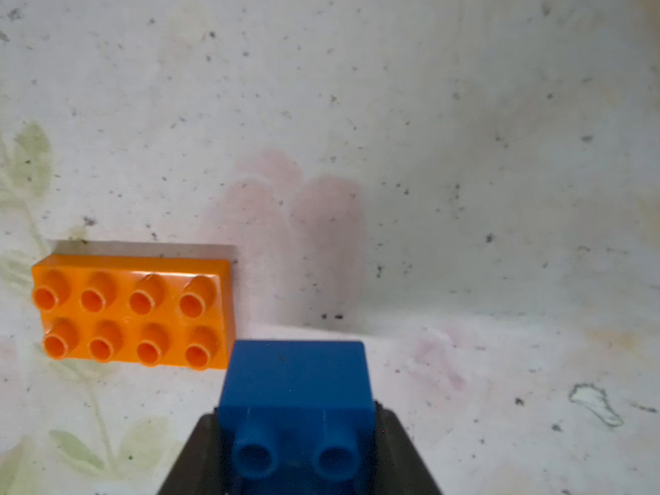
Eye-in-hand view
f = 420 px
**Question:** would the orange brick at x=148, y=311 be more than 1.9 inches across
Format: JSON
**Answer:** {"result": false}

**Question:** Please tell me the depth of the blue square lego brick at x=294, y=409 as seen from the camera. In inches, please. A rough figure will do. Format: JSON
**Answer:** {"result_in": 3}

